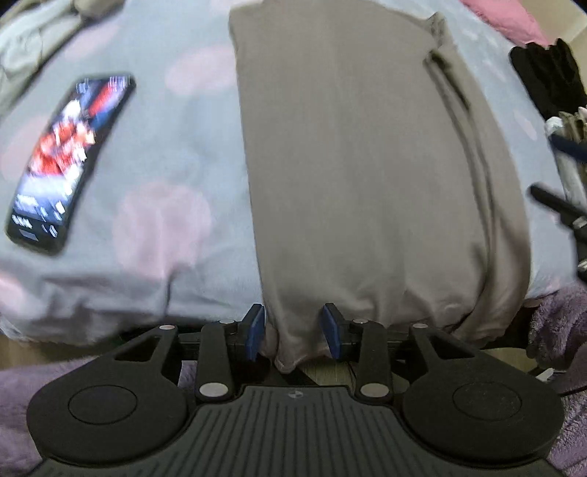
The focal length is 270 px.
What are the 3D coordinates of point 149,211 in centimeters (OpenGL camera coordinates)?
(-9.7, 2.2, -16.4)

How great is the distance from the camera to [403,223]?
19.8 centimetres

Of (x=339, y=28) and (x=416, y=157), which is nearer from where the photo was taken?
(x=416, y=157)

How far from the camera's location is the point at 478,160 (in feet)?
0.78

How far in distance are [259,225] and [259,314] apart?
0.07 m

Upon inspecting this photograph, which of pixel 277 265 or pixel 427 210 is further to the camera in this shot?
pixel 427 210

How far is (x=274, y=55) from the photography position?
0.722 feet

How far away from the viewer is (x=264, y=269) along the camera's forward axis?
0.547ft

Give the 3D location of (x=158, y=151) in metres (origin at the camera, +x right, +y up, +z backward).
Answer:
(-0.100, 0.068, -0.175)

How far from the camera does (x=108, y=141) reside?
6.60 inches

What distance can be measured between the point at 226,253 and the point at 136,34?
277 mm

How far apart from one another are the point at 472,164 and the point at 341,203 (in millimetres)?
170

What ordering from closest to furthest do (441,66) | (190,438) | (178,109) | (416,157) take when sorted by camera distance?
(190,438), (178,109), (416,157), (441,66)

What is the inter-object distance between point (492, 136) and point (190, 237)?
34.3 centimetres

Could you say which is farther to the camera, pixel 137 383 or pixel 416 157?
pixel 416 157

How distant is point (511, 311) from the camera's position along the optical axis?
8.62 inches

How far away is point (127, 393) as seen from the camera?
1.99 inches

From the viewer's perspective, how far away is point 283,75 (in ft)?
0.70

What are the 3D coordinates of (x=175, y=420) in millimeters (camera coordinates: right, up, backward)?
(-26, -38, -46)

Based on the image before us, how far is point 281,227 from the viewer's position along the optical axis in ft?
0.58

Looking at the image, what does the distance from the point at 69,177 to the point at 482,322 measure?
382mm

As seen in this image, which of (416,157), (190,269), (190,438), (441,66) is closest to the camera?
(190,438)

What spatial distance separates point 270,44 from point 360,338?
27.4 centimetres
